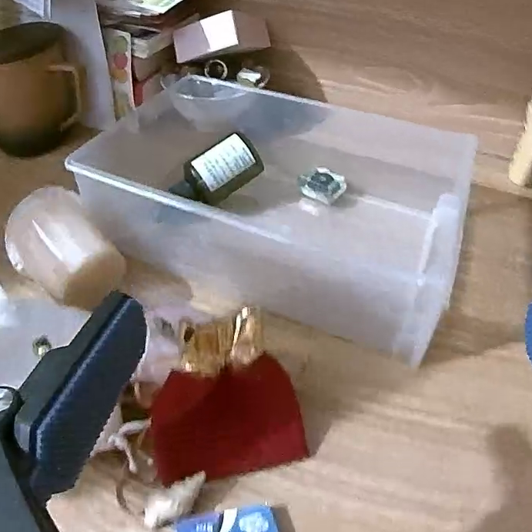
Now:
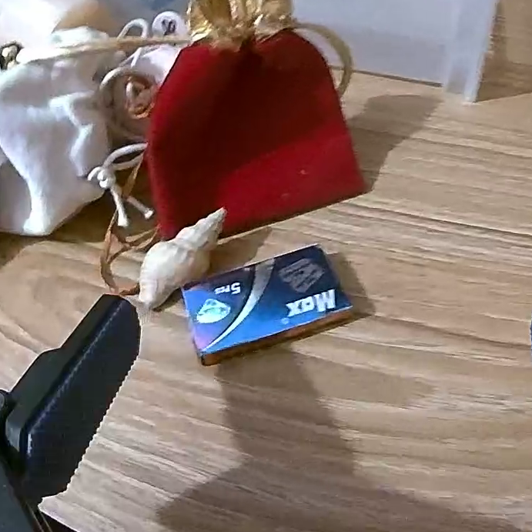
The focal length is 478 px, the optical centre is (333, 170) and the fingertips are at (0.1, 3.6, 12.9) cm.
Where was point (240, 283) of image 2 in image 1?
[213, 524]
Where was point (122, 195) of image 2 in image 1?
[132, 450]
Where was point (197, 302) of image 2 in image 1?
out of view
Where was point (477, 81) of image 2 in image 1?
[425, 349]
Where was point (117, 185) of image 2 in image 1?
[129, 445]
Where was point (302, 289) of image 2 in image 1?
out of view
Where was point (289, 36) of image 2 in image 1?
[258, 362]
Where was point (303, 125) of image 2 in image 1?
[265, 414]
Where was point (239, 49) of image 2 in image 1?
[219, 374]
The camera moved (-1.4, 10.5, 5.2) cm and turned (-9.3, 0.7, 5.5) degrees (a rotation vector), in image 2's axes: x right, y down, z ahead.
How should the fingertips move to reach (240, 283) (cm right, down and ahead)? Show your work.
Match in image 1: (213, 524)
Lens distortion: too large to triangulate
Estimated depth ≈ 14.4 cm
Right of the camera = (x - centre x) * depth / focal length = (240 - 333) * 14.4 / 478 = -2.8 cm
Down from the camera = (y - centre y) * depth / focal length = (283 - 170) * 14.4 / 478 = 3.4 cm
From the fingertips = (right, down, depth) - fingertips = (-2.8, 3.4, 14.4) - (0.1, 3.6, 12.9) = (-2.9, -0.2, 1.5) cm
Between the fingers? maybe
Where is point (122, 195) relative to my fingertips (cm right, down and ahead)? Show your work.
Match in image 1: (132, 450)
Lens distortion: too large to triangulate
Estimated depth ≈ 15.7 cm
Right of the camera ≈ -7.5 cm
Down from the camera ≈ 0.9 cm
From the fingertips = (right, down, depth) - fingertips = (-7.5, 0.9, 15.7) - (0.1, 3.6, 12.9) = (-7.6, -2.7, 2.8) cm
Between the fingers? no
